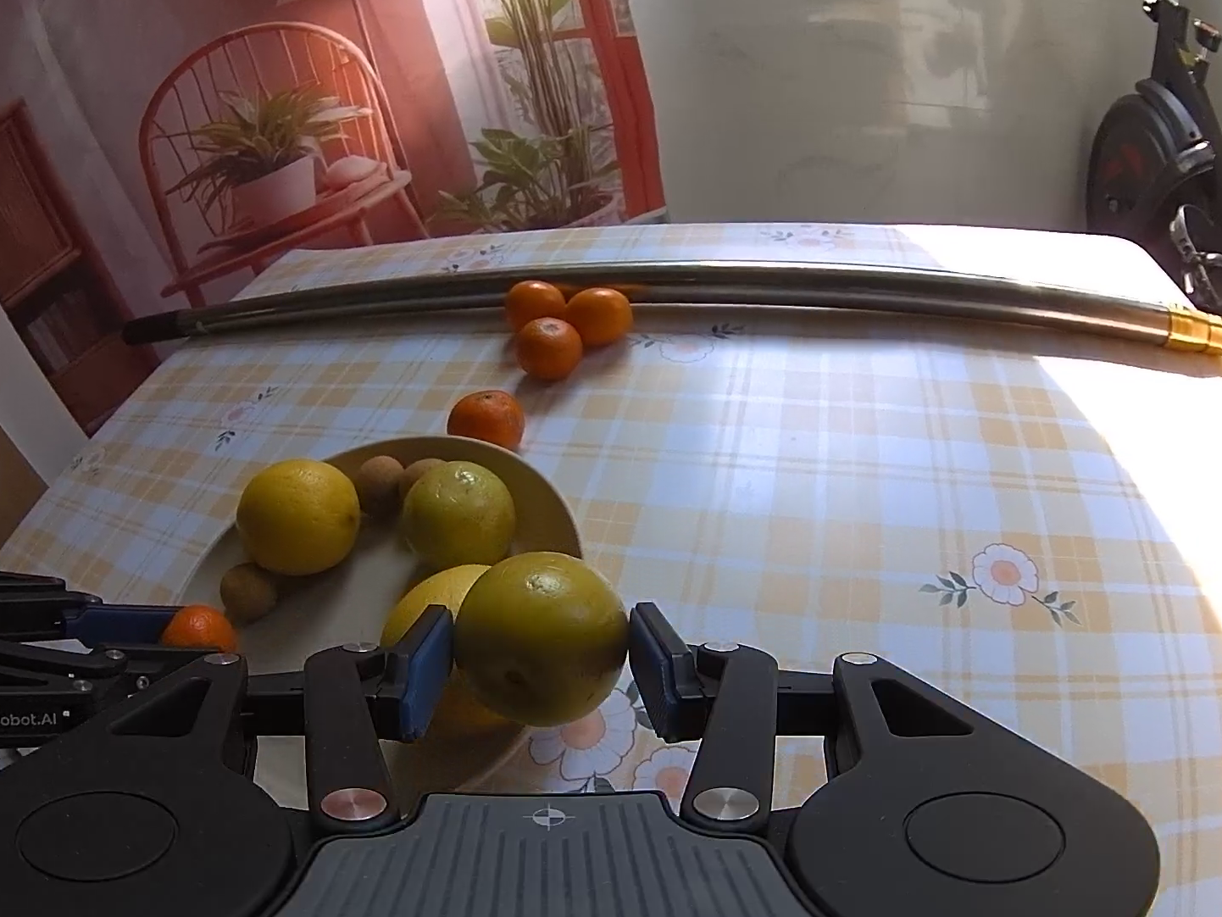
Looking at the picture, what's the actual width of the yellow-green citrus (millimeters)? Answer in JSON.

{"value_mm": 39}

